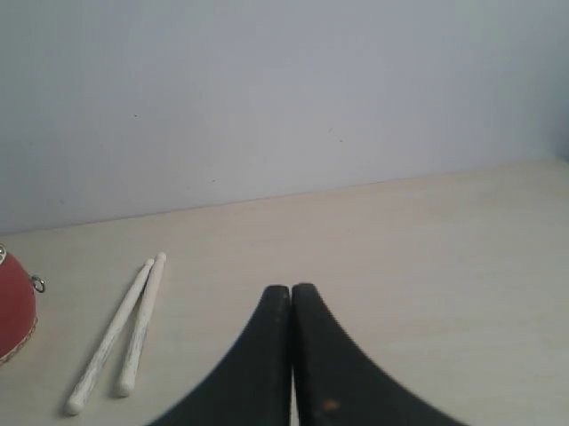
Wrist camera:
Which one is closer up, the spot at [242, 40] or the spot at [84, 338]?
the spot at [84, 338]
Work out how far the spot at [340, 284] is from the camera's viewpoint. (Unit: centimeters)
approx. 47.2cm
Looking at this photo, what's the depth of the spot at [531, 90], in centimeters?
approx. 63.4cm
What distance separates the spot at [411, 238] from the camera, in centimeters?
approx. 53.8cm
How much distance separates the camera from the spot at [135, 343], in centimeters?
approx. 42.5cm
